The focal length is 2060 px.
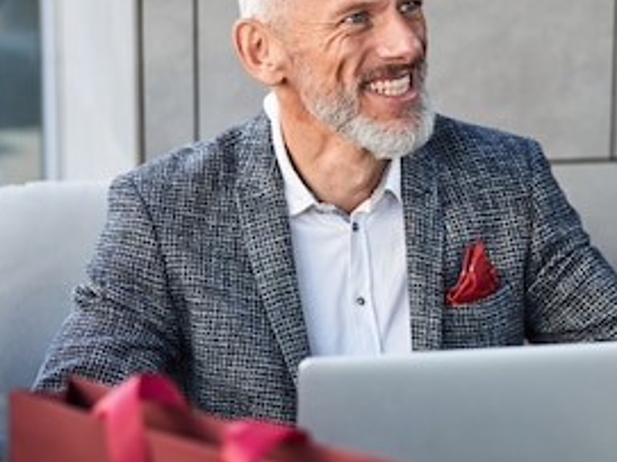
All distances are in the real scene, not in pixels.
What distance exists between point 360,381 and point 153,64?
182cm

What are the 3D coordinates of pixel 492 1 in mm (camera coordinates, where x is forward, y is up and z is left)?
(3767, 421, -337)

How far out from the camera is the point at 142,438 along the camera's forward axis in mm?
1674

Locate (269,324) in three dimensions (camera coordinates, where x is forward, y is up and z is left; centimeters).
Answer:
(270, -12, 5)

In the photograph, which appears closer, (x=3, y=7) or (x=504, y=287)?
(x=504, y=287)

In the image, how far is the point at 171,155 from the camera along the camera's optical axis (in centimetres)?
284

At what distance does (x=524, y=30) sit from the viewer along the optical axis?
3.79 metres

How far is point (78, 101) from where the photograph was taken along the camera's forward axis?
4.36m

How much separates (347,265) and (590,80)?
117cm

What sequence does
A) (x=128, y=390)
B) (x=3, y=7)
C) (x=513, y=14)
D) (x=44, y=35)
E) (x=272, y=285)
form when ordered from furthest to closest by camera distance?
(x=3, y=7) → (x=44, y=35) → (x=513, y=14) → (x=272, y=285) → (x=128, y=390)

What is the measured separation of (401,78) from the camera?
277 cm

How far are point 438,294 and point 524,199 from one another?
0.66 ft

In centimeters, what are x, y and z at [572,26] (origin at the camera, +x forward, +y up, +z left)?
(380, 38, -49)

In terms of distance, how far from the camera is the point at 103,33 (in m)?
3.97

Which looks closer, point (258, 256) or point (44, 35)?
point (258, 256)

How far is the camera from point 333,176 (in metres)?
2.83

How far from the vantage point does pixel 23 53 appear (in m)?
5.46

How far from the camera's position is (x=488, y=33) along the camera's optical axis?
3782mm

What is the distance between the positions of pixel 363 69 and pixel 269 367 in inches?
16.5

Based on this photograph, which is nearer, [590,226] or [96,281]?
[96,281]

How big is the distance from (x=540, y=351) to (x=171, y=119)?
179 centimetres

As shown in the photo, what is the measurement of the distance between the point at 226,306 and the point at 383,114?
331 millimetres

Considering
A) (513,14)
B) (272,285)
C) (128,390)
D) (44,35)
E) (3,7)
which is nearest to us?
(128,390)
